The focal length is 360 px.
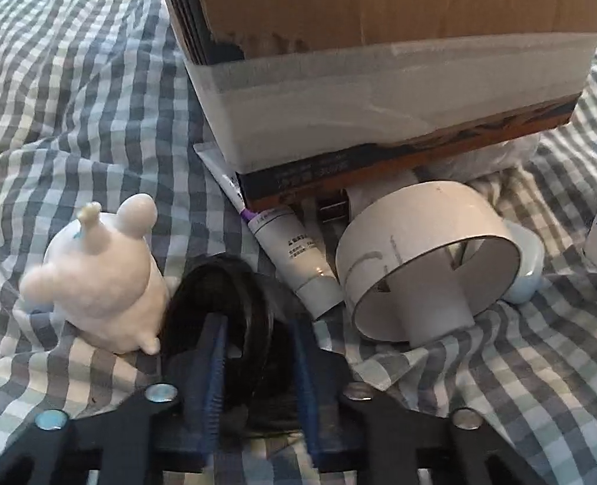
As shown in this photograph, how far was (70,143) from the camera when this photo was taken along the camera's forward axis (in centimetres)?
18.4

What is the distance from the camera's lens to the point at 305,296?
16.7cm

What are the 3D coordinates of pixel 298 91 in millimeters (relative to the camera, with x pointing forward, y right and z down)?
(106, 1, -47)

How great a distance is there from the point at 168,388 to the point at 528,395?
144 millimetres

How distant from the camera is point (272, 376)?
11.3 centimetres

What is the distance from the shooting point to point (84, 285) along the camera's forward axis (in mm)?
100

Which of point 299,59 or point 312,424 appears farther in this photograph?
point 299,59

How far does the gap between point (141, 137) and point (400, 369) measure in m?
0.179

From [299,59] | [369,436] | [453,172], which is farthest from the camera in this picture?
[453,172]

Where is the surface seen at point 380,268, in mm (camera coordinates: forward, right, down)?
(124, 29, 9)

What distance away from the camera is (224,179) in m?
0.185

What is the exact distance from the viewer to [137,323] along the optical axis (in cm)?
12.3

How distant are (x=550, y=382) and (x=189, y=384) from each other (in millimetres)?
152

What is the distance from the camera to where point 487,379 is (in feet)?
0.464

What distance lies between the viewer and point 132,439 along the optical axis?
59mm

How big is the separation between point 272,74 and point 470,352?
0.139 meters

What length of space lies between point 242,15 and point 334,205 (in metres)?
0.120

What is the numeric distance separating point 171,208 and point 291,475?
13.1 cm

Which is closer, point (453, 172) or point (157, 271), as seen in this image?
point (157, 271)

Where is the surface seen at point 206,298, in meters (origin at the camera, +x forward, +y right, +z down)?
(0.128, -0.033, 0.020)

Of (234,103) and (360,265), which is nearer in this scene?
(234,103)

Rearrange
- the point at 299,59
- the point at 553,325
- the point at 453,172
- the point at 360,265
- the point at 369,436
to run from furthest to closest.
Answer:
the point at 453,172, the point at 553,325, the point at 360,265, the point at 299,59, the point at 369,436

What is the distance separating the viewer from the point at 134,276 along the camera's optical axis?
0.371ft
